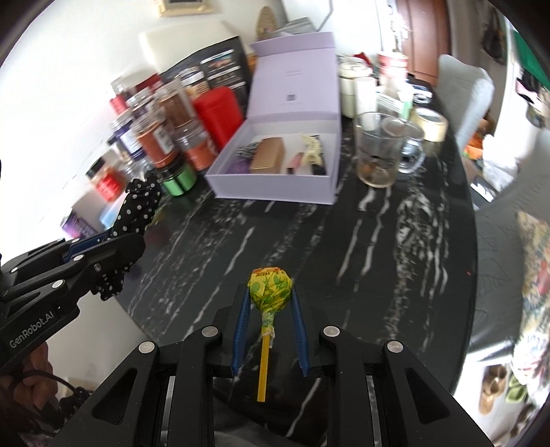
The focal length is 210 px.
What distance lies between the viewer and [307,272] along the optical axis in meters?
0.278

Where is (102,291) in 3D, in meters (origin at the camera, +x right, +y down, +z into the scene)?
(-0.115, 0.038, 0.107)

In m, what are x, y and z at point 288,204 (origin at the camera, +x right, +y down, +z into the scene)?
(0.030, -0.051, 0.352)

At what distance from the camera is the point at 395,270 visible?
0.244 m

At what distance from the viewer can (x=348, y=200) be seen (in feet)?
1.071

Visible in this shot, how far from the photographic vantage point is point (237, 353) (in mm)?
71

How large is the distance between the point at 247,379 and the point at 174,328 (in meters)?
0.136

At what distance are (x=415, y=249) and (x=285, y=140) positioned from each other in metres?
0.364

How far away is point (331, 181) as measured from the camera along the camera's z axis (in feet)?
0.970

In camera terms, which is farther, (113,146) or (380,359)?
(113,146)

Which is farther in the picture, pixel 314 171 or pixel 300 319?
pixel 314 171

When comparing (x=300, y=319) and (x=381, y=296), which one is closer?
(x=300, y=319)

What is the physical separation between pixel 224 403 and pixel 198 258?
230 mm

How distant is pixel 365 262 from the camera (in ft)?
0.863

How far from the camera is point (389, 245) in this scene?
0.872 ft

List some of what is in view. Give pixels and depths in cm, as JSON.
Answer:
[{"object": "yellow wrapper", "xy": [270, 287], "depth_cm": 11.2}]

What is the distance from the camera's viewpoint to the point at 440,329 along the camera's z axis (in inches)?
7.15

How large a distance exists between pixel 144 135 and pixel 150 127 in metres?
0.020
